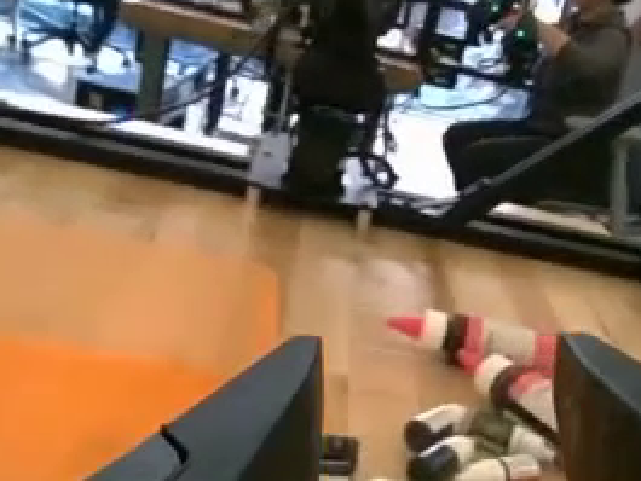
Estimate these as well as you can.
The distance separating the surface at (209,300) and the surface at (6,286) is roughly 10.9 centimetres.
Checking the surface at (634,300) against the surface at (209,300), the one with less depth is the surface at (209,300).
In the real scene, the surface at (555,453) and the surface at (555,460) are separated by 0.9 centimetres, point to point.
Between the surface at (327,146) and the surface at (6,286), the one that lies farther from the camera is the surface at (327,146).
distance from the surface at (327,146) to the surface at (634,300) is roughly 32.6 centimetres
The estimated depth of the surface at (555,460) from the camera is 43.7 centimetres.
